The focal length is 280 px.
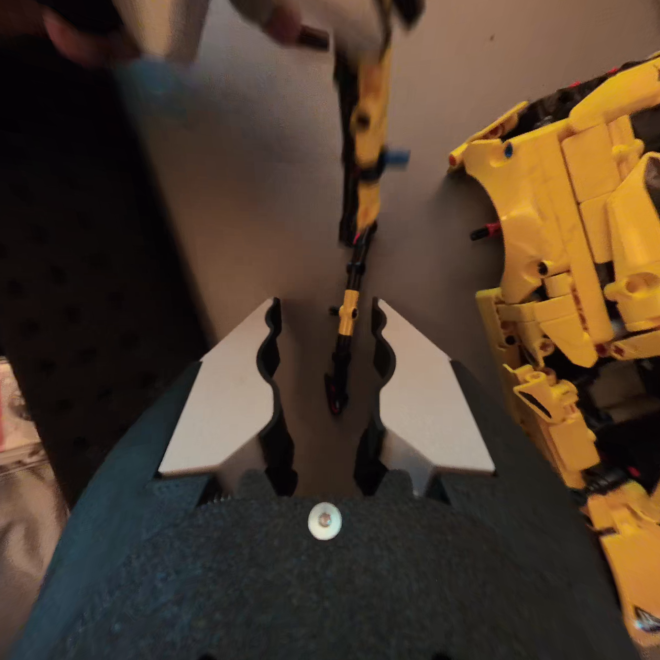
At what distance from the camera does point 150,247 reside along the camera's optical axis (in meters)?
0.15

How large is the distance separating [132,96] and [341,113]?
0.474ft

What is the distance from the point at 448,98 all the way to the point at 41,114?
20.7cm

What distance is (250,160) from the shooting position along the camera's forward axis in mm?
155

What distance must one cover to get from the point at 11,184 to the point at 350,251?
0.570 ft

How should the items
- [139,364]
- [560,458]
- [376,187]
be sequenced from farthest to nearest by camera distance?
[139,364] > [560,458] > [376,187]

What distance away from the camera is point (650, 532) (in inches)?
4.54

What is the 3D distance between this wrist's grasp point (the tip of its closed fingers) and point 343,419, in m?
0.07

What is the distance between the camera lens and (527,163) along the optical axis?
0.345 ft

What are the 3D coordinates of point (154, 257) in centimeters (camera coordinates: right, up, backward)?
(-9.3, 3.9, -14.7)

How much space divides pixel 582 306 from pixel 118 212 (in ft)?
0.71

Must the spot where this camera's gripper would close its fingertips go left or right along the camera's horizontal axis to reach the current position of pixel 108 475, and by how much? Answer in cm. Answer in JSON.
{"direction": "left", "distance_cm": 4.8}

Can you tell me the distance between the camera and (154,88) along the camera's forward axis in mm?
153

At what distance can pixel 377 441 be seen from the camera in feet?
0.25

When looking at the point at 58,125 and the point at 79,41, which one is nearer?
the point at 79,41

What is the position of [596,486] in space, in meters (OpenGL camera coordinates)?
(0.112, -0.065, -0.116)

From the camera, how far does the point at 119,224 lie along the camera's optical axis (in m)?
0.14

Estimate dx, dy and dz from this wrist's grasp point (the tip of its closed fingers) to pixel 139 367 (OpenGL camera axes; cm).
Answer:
(-9.8, -3.5, 0.8)

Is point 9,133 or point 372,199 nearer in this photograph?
point 372,199

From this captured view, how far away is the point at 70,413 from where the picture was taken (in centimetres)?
14.5

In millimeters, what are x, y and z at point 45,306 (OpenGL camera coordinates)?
(-145, 12, -142)

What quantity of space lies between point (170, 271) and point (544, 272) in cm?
17.9

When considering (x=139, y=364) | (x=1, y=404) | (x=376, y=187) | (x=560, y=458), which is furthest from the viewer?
(x=1, y=404)

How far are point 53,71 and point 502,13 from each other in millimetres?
230

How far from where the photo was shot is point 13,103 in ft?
0.45

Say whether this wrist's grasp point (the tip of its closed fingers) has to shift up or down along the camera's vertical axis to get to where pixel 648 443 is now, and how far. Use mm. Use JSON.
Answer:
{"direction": "down", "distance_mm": 64}
